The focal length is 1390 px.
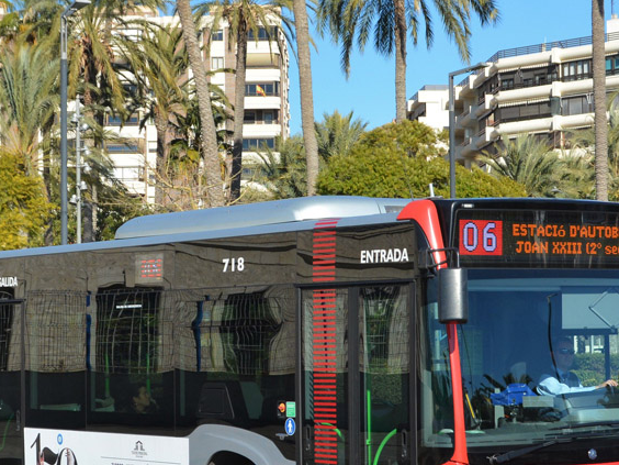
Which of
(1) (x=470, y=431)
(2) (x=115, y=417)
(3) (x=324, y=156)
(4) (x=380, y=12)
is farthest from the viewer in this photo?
(3) (x=324, y=156)

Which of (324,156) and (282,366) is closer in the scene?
(282,366)

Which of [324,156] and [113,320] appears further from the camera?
[324,156]

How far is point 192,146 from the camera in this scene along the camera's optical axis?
54800mm

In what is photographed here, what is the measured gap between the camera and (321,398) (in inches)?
404

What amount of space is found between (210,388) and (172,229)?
1.64m

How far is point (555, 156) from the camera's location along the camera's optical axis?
231ft

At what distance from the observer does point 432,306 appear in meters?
9.54

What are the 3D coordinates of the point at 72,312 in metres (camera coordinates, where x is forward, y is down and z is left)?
(12.99, 0.75, 2.21)

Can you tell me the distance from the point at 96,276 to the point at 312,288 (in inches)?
118

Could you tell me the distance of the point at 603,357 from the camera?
9.95 meters

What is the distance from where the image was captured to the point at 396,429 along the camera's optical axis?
9.66 metres

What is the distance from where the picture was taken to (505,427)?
31.0ft

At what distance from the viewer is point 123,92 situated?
50.9 metres

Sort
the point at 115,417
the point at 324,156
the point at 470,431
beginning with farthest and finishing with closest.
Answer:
the point at 324,156 > the point at 115,417 > the point at 470,431

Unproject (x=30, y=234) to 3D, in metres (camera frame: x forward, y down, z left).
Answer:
(38.73, 0.06, 7.79)

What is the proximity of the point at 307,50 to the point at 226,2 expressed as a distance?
10346 mm

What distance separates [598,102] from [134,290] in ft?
96.7

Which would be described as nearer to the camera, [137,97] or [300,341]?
[300,341]

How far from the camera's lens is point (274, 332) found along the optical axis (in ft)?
35.2

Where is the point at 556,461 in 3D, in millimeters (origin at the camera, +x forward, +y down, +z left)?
(9566, 1560, -1690)

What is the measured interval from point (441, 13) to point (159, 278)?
3697 centimetres

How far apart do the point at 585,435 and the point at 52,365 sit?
557 centimetres
